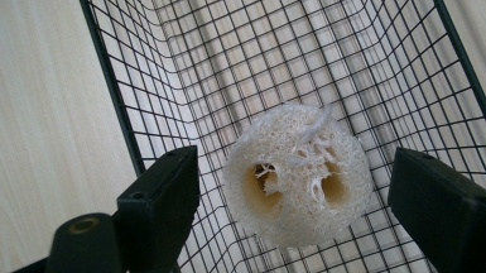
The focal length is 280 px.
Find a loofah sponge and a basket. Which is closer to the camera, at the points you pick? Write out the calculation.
Loofah sponge: at (298, 187), depth ≈ 11.3 cm
Basket: at (212, 56), depth ≈ 20.3 cm
Comparison: 11.3 < 20.3
Closer to the camera: loofah sponge
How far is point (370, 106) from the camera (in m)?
0.188
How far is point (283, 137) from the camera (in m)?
0.109
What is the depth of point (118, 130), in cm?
21.1
